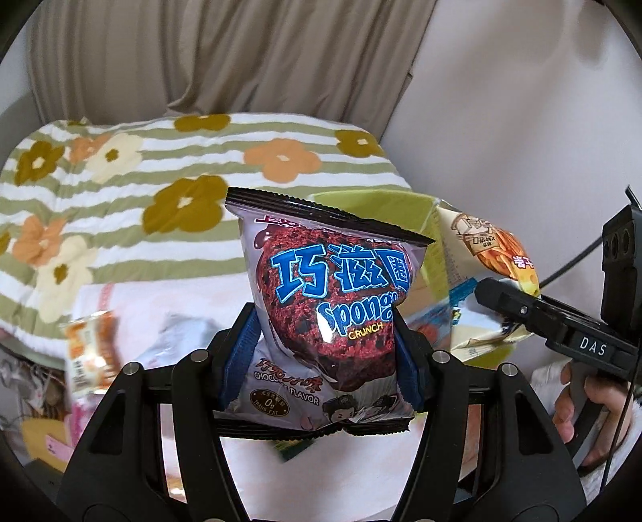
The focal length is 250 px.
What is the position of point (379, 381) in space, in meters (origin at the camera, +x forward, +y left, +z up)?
(0.086, -0.023, -0.054)

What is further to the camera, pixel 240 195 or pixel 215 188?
pixel 215 188

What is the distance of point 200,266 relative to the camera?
21.57 inches

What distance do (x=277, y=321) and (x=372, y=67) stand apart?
138.2 centimetres

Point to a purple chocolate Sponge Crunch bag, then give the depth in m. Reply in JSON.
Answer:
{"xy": [329, 304], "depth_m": 0.093}

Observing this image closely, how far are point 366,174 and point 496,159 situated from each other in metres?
0.529

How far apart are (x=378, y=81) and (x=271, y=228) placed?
1367 mm

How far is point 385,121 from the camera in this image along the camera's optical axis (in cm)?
125.3

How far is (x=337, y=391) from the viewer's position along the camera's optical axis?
8.2cm

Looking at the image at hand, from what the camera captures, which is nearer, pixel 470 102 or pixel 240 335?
pixel 240 335

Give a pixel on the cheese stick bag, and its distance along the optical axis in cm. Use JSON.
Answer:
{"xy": [483, 242], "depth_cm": 15.8}

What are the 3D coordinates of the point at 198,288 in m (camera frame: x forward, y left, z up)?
(0.343, 0.190, -0.064)

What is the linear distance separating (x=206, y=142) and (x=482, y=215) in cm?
111.5

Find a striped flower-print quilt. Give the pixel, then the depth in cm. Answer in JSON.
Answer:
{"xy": [120, 180], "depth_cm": 62.8}

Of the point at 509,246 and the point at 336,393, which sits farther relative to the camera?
the point at 509,246

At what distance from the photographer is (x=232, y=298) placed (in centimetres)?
34.8

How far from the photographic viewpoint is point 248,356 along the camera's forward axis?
0.088 m

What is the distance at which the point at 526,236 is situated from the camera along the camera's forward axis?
0.621 metres

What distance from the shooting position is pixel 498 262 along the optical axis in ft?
0.476

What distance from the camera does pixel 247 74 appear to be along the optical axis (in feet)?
3.187

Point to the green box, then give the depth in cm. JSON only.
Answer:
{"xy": [384, 209], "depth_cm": 40.6}
